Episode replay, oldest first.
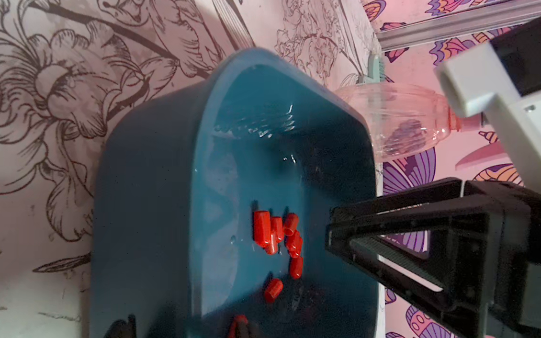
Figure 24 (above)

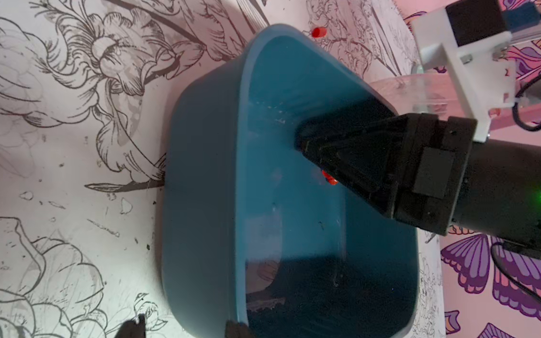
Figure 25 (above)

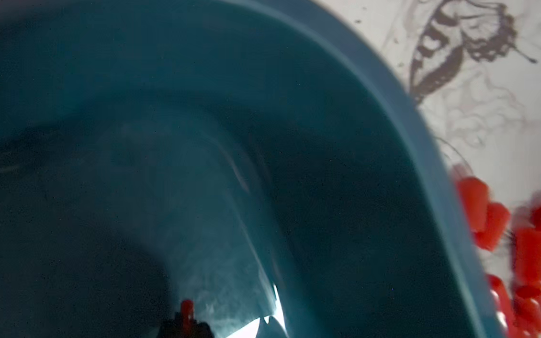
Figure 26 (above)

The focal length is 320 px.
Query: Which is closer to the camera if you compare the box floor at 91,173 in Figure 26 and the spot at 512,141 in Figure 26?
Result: The box floor at 91,173 in Figure 26.
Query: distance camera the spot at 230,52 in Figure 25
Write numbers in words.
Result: Twenty-three centimetres.
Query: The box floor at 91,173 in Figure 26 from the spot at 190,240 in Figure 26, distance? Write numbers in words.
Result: Four centimetres.
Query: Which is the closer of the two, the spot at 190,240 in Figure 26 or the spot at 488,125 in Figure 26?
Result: The spot at 190,240 in Figure 26.
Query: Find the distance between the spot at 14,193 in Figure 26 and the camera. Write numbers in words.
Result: Eight centimetres.
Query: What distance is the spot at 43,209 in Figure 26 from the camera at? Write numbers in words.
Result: Eight centimetres.
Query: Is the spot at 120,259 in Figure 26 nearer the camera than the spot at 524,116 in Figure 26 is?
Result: Yes.
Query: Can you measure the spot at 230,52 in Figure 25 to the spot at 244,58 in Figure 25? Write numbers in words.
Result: Eleven centimetres.
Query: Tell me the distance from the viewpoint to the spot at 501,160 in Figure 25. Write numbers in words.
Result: Twenty-two centimetres.
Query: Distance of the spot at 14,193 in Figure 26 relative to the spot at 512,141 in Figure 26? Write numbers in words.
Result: Twenty centimetres.
